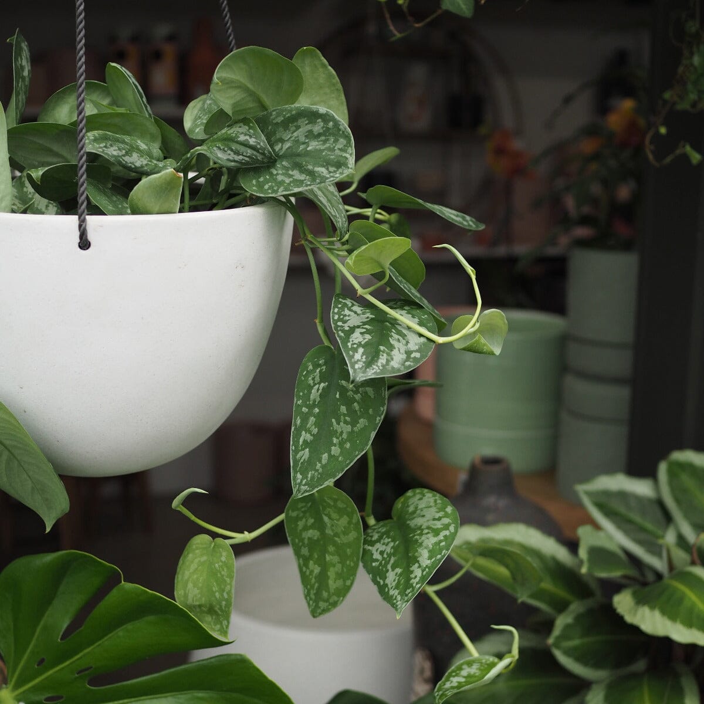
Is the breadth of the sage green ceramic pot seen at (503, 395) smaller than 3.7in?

nope

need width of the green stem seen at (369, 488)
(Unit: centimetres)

I'd say 0.4cm.

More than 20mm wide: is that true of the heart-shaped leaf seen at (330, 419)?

yep

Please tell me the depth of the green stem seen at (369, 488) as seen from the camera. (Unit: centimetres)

Around 89.9cm.

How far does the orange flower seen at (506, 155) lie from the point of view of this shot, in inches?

The camera is 84.5in from the orange flower seen at (506, 155).

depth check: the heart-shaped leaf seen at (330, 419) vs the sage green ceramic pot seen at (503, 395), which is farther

The sage green ceramic pot, by depth.

